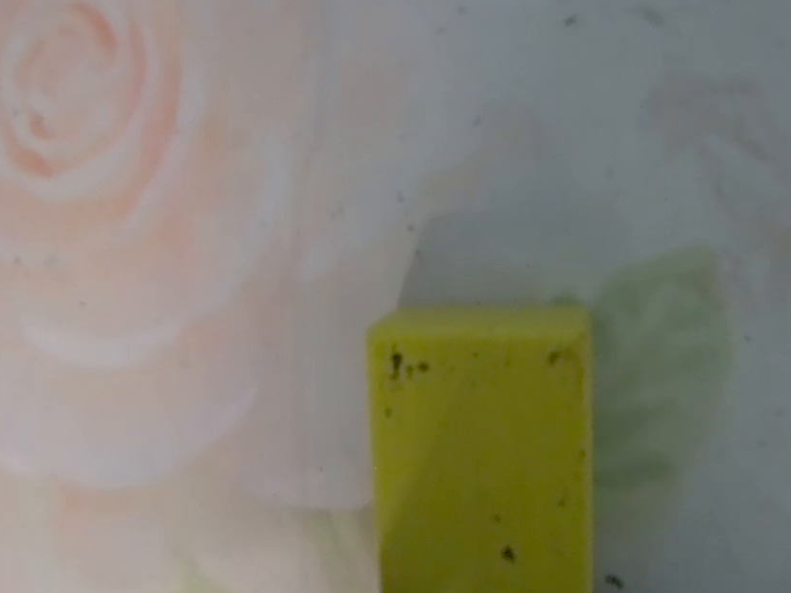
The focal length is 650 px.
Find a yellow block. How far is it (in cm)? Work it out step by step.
Location: (479, 377)
Opposite edges: (380, 564), (591, 563)
Apparent size = sqrt((591 - 380)**2 + (564 - 563)**2) = 211 px
True size ~ 2.7 cm
Distance from the camera = focal length * true size / apparent size = 650 * 2.7 / 211 = 8.3 cm
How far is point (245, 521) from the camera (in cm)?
10.6
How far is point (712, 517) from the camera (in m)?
0.092
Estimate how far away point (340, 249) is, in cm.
9.6
